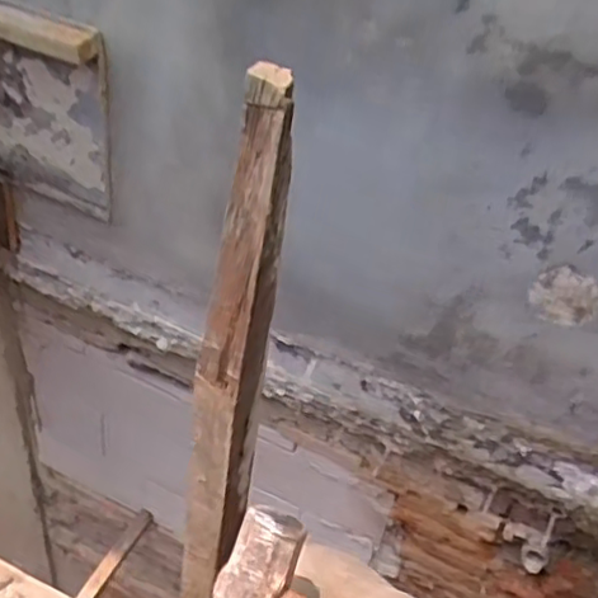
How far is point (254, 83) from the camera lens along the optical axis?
531 mm

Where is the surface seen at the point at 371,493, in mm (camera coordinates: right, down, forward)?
(162, 436, 1742)

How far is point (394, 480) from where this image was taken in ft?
5.49

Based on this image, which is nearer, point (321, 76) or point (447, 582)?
point (321, 76)

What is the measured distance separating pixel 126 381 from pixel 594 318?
114.3 cm

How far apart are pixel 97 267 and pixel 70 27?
541 millimetres

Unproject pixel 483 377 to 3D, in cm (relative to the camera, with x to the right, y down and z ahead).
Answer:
(31.7, 13.6, 134.7)

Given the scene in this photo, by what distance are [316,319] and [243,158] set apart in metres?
0.88

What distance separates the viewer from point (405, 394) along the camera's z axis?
1.46 metres

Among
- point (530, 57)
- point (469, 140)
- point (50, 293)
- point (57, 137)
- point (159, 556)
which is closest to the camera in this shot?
point (530, 57)

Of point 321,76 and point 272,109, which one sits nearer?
point 272,109

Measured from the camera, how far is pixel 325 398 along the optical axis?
1564 millimetres

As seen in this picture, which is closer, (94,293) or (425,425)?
(425,425)

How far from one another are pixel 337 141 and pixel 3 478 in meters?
1.90

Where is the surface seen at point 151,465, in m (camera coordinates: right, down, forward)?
(-0.404, 0.456, 2.097)

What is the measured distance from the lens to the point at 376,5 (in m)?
1.04

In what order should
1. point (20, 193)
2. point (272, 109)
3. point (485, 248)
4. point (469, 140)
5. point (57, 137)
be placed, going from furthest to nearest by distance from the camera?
point (20, 193) → point (57, 137) → point (485, 248) → point (469, 140) → point (272, 109)

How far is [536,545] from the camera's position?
1.61 meters

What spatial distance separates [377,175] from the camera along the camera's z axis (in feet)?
3.88

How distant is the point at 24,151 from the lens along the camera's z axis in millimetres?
1479

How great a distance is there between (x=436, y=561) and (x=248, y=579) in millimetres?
1443

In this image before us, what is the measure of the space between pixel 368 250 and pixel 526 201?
0.26 m

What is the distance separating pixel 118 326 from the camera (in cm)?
172.9
